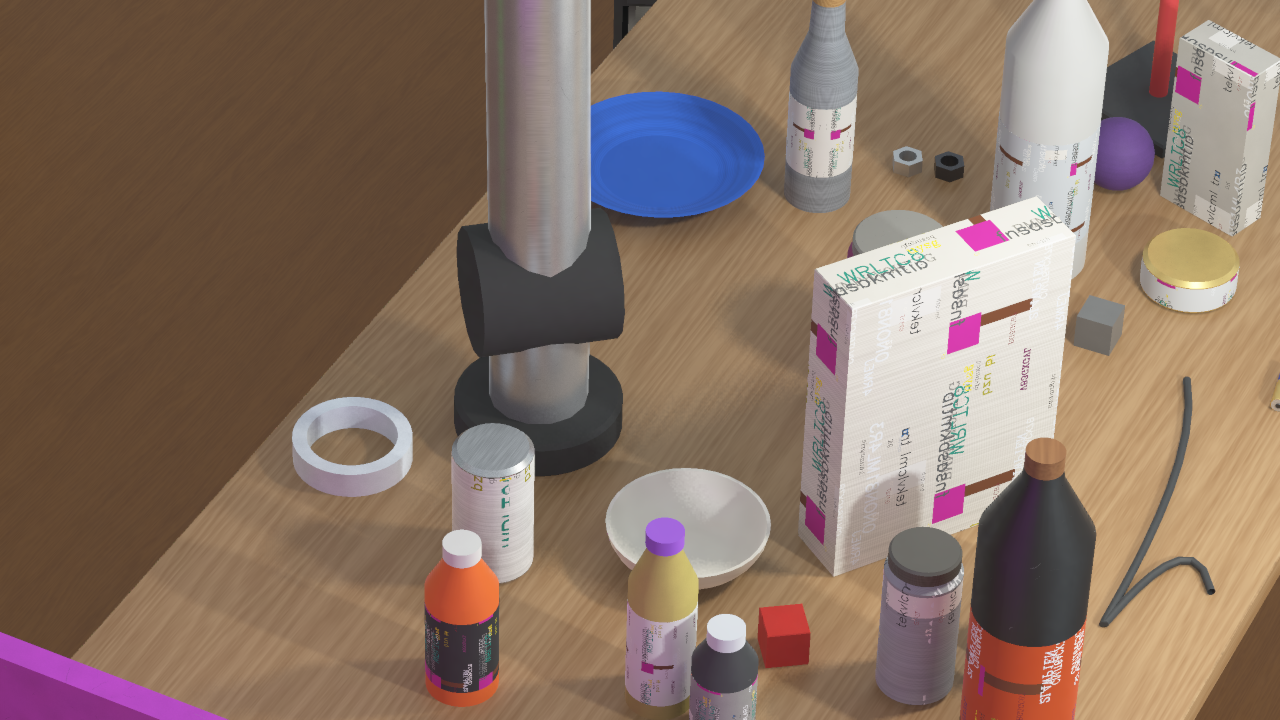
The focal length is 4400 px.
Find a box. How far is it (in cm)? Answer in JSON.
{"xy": [1220, 127], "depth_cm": 388.7}
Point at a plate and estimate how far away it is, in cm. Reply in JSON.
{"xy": [670, 154], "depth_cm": 400.9}
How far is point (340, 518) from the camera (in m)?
3.620
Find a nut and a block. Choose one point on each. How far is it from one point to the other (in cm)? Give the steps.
Nut: at (949, 166), depth ~ 398.9 cm
Block: at (1099, 325), depth ~ 379.1 cm
Gap in the image plane ~ 18.6 cm
Depth gap = 398.9 - 379.1 = 19.8 cm
Distance = sqrt(gap in the image plane**2 + depth gap**2) = sqrt(18.6**2 + 19.8**2) = 27.2 cm
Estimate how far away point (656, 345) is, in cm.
380.3
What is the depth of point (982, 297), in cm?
346.8
